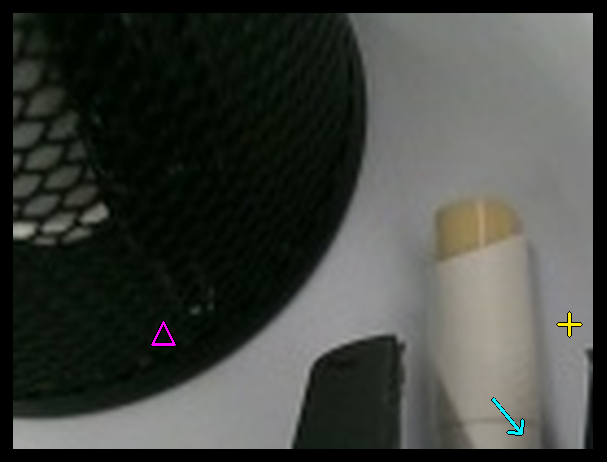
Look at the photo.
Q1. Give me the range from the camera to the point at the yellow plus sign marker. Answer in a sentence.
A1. The distance from the camera to the point at the yellow plus sign marker is 4.7 in.

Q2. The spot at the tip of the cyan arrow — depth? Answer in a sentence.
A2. The z-distance from the camera to the spot at the tip of the cyan arrow is 4.1 in.

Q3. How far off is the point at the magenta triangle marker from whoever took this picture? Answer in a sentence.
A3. Looking through the camera, the point at the magenta triangle marker is about 4.6 in away.

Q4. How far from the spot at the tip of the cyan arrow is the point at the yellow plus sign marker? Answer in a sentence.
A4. A straight line from the point at the yellow plus sign marker to the spot at the tip of the cyan arrow would be 0.9 in long.

